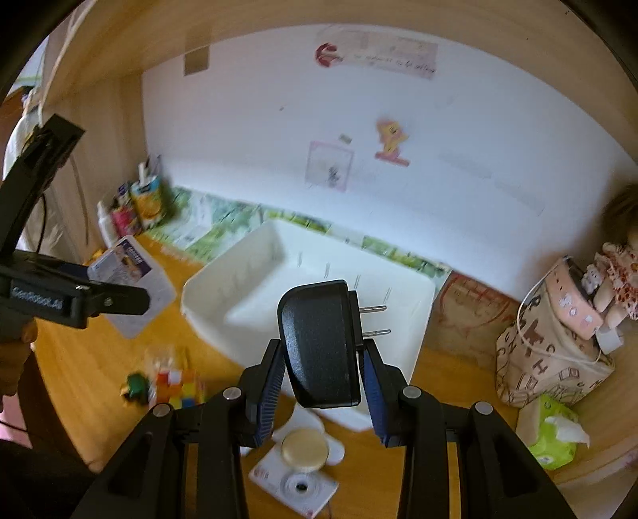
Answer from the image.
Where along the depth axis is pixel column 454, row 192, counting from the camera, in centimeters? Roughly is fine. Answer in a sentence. Along the camera's viewing axis, pixel column 454, row 192 is 28cm out.
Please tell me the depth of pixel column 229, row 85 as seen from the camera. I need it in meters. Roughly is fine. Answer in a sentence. Looking through the camera, pixel column 229, row 85 is about 0.30m away.
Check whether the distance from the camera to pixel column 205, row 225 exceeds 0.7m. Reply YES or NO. NO
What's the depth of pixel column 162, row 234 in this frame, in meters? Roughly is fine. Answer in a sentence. In this image, the depth of pixel column 162, row 234 is roughly 0.52m.
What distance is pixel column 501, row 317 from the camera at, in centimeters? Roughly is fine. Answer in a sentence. In camera coordinates, pixel column 501, row 317 has a depth of 36cm.
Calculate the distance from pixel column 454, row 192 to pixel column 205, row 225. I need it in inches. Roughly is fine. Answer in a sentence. The estimated distance from pixel column 205, row 225 to pixel column 454, row 192 is 21in.
